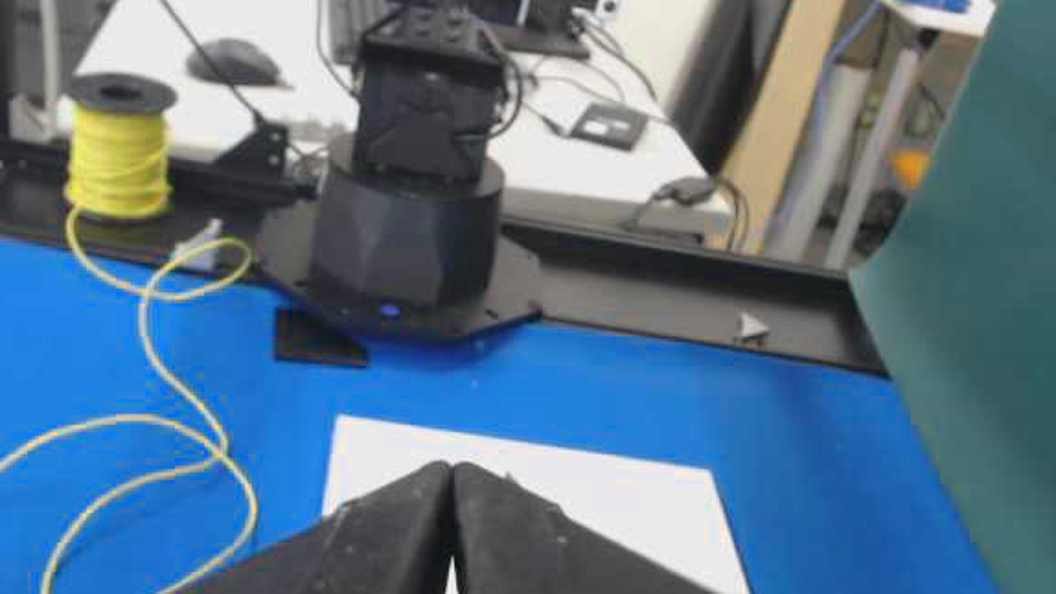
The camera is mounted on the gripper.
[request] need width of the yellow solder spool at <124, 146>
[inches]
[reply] 2.5 in
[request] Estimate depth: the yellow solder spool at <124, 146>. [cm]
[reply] 78.8 cm
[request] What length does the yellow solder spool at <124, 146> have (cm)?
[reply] 9.9 cm
